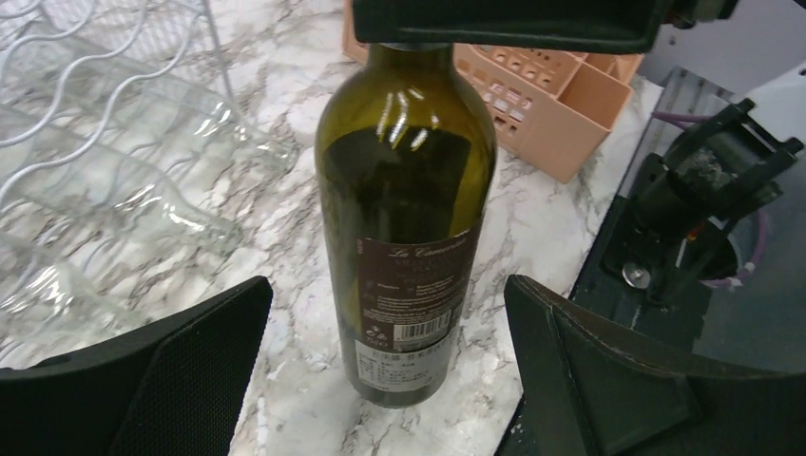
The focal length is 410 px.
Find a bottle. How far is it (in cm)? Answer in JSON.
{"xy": [404, 132], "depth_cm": 13.5}
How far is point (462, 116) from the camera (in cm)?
14.0
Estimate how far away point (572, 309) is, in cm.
10.7
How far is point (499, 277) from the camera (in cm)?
39.8
